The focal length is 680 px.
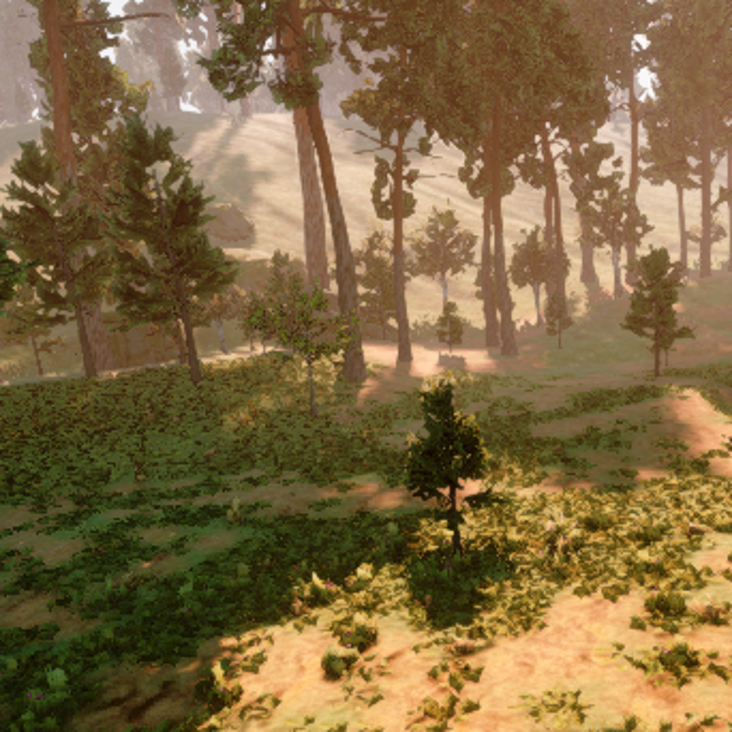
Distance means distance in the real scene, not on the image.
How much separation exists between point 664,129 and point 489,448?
50.7m

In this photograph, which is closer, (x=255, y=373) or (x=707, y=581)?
(x=707, y=581)

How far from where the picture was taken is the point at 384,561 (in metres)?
13.4

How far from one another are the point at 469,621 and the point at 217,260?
83.0 feet

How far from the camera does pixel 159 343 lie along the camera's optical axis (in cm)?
5000

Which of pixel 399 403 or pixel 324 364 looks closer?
pixel 399 403

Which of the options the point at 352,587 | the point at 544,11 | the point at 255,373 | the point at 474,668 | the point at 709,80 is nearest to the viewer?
the point at 474,668

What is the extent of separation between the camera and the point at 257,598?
12.7m

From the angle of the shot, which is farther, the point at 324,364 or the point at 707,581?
the point at 324,364

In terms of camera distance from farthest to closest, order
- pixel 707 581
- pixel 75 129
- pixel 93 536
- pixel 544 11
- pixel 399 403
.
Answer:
pixel 75 129 → pixel 544 11 → pixel 399 403 → pixel 93 536 → pixel 707 581

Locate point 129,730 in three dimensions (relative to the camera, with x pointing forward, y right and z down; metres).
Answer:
(8.23, -2.89, 4.50)

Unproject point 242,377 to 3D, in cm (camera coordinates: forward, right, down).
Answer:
(3495, -583, 84)

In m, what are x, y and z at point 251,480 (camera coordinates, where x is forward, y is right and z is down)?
(22.35, -3.59, 3.80)

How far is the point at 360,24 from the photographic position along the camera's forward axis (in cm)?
3951

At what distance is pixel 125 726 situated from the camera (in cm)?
888

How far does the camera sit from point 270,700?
8.76 meters

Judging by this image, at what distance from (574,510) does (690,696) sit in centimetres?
766

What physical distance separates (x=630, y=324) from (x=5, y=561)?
93.6ft

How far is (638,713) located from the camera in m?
7.09

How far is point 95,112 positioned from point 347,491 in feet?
133

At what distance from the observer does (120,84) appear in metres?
51.1

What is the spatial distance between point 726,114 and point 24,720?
6717cm

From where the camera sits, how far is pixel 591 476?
1776cm
